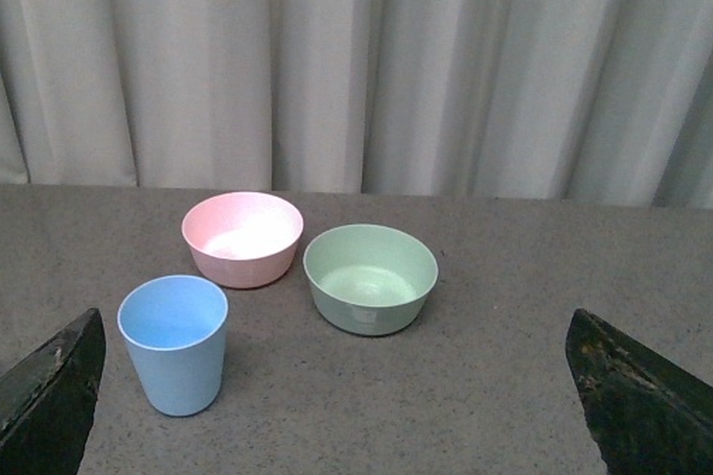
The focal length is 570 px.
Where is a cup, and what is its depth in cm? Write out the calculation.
Location: (171, 318)
Edges: (172, 276), (172, 414)
Size in the image = 414 - 276 = 138 px
True size ~ 10.1 cm
Depth = focal length * true size / size in the image = 570 * 10.1 / 138 = 41.7 cm
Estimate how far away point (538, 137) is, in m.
0.68
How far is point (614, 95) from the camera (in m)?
0.66
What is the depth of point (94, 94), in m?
0.65
